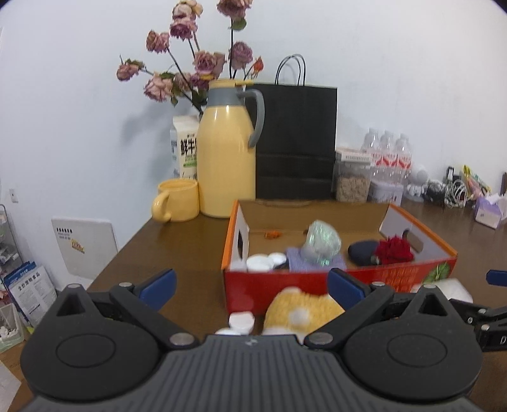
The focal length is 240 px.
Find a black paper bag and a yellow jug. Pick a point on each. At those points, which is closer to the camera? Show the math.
Black paper bag: at (296, 143), depth ≈ 61.8 cm
Yellow jug: at (227, 158), depth ≈ 49.6 cm
Compare the depths: 49.6 < 61.8
Answer: yellow jug
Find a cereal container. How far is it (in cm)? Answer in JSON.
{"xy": [352, 179], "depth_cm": 62.6}
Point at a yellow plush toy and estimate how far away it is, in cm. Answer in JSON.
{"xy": [301, 312], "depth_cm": 19.5}
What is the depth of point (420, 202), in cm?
67.4
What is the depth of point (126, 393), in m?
0.035
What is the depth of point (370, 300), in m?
0.080
